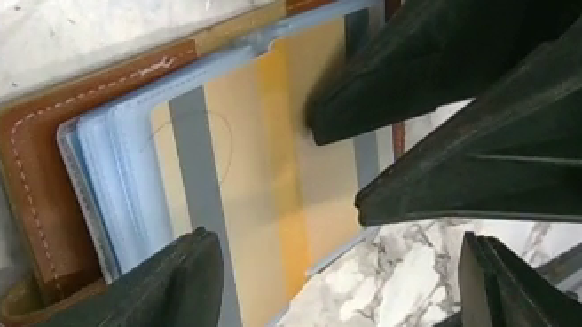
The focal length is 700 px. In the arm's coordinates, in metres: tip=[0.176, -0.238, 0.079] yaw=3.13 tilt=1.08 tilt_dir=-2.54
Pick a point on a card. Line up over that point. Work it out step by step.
Card: at (249, 189)
Spot straight below the gripper: (161, 194)
Gap right in the picture ~ 0.032 m
Gap up in the picture ~ -0.010 m
Picture right, in the arm's axes = (cos(yaw), sin(yaw)) = (cos(3.13), sin(3.13)) = (-1.000, 0.012)
Picture up, in the arm's axes = (-sin(yaw), cos(yaw)) = (-0.012, -1.000)
Move = gap right * picture right + gap up * picture up = 0.032 * (-1.000, 0.012) + (-0.010) * (-0.012, -1.000) = (-0.032, 0.010) m
Goal = tip + move = (0.176, -0.238) + (-0.032, 0.010) = (0.144, -0.228) m
Length of the move = sqrt((-0.032)**2 + 0.010**2) = 0.034 m
Already lined up (within 0.02 m)? 0.034 >= 0.02, so no
